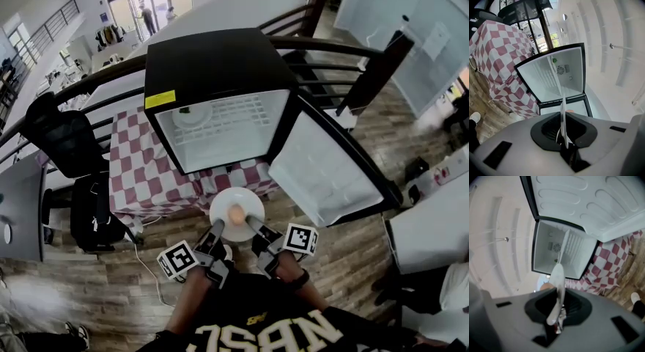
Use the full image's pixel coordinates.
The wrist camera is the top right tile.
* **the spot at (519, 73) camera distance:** 33 centimeters
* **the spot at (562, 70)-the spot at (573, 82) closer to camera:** the spot at (562, 70)
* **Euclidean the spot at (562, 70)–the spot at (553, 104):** 34 centimeters
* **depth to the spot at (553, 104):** 45 centimeters
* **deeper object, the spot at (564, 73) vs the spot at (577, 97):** the spot at (564, 73)
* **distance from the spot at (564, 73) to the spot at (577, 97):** 28 centimeters
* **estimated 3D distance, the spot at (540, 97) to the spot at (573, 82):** 39 centimeters
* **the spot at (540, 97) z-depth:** 51 centimeters
